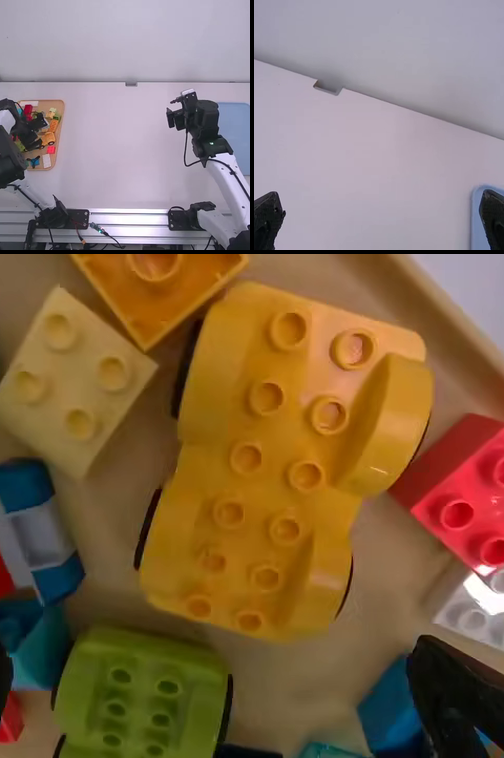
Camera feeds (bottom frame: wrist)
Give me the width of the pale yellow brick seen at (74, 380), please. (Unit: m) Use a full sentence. To fit around the pale yellow brick seen at (74, 380), the fingers should spread 0.033 metres.
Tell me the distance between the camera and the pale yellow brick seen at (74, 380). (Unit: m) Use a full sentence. The photo places the pale yellow brick seen at (74, 380) at a depth of 0.107 metres.
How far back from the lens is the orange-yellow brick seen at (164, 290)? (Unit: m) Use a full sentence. The camera is separated from the orange-yellow brick seen at (164, 290) by 0.096 metres.
